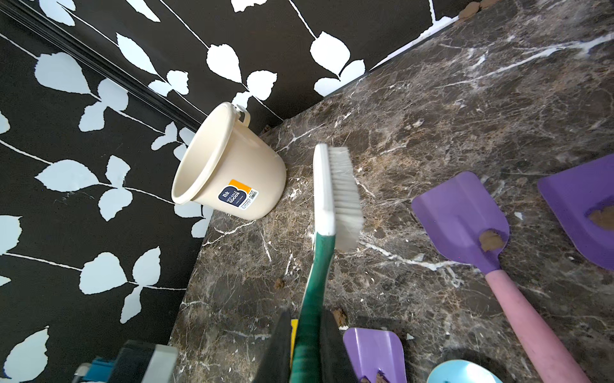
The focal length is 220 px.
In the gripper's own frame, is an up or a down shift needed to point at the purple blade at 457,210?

To aim directly at the purple blade at 457,210, the end effector must shift, in its own frame, down.

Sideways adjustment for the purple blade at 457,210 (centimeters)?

Roughly 17.3 centimeters right for the purple blade at 457,210.

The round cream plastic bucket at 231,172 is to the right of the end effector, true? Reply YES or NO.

NO

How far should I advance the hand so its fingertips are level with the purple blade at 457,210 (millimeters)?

151 millimeters.

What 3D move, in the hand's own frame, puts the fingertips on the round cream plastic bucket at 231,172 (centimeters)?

The TCP reaches the round cream plastic bucket at 231,172 after a tool-frame translation of 13.6 centimeters left, 5.0 centimeters down and 30.7 centimeters forward.

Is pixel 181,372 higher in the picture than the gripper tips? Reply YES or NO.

NO.

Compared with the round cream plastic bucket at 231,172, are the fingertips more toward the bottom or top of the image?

The fingertips are closer to the bottom edge than the round cream plastic bucket at 231,172.

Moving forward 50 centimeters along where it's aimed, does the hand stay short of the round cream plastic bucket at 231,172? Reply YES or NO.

NO

